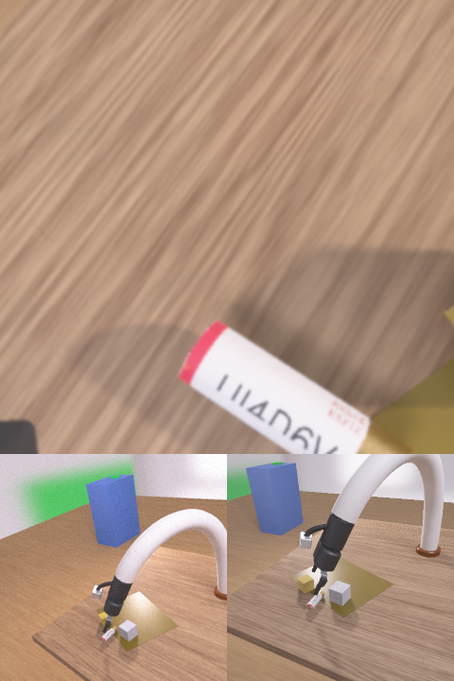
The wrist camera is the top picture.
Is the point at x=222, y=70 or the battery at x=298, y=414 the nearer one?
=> The battery at x=298, y=414.
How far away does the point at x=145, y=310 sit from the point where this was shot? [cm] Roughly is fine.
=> 19 cm.
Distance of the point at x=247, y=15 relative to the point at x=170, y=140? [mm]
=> 58 mm.
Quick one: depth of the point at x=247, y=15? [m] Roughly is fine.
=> 0.22 m.
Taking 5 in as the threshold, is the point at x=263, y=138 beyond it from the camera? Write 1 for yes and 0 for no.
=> 1
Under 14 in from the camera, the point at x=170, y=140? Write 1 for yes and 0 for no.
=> 1
